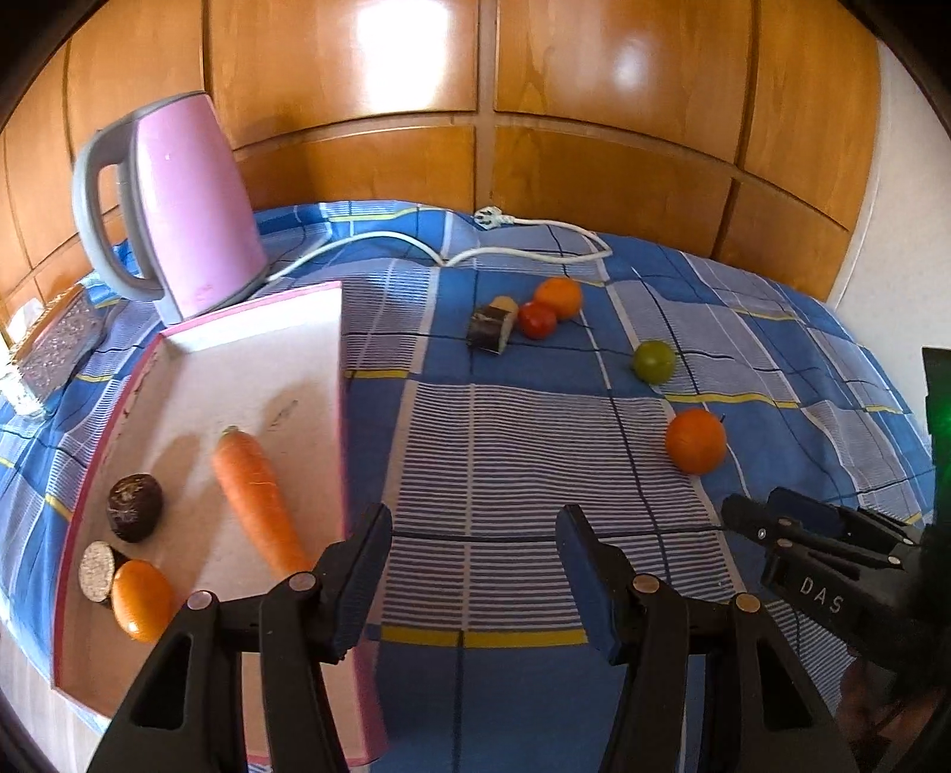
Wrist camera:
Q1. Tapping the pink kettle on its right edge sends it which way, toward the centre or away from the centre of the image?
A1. Away from the centre.

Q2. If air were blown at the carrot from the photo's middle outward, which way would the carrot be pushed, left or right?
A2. Left.

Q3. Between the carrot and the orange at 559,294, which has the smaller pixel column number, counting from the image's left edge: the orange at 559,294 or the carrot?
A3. The carrot.

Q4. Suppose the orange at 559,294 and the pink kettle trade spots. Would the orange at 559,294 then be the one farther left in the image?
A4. Yes.

